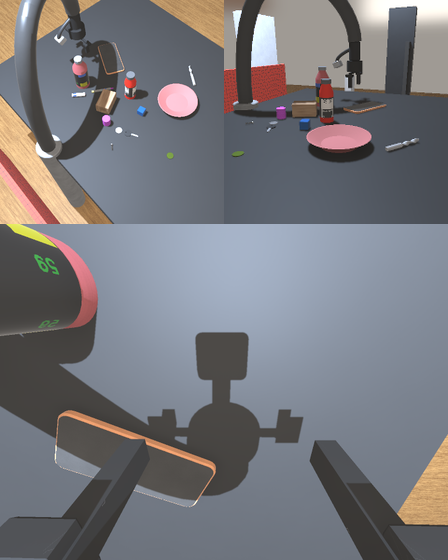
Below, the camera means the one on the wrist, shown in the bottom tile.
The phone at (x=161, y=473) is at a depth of 19 cm.
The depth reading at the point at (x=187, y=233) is 11 cm.
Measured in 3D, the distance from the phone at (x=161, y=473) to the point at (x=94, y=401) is 10 cm.
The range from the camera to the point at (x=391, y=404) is 15 cm.
